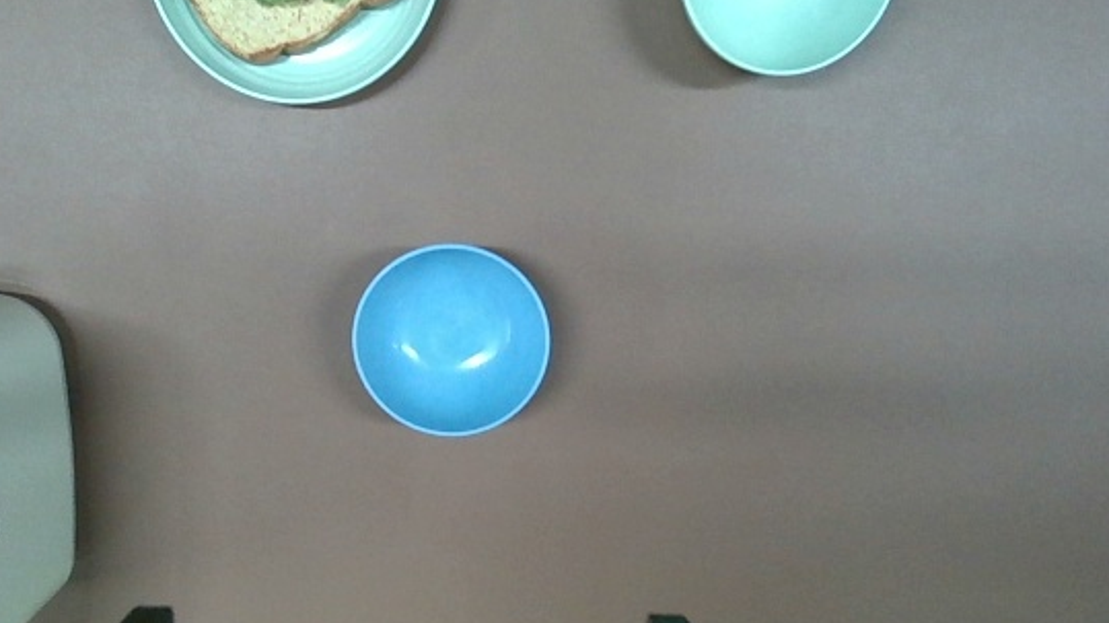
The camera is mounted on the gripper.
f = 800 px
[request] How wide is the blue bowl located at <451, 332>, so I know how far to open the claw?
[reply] about 5.4 inches
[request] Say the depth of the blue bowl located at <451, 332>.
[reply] about 23.2 inches
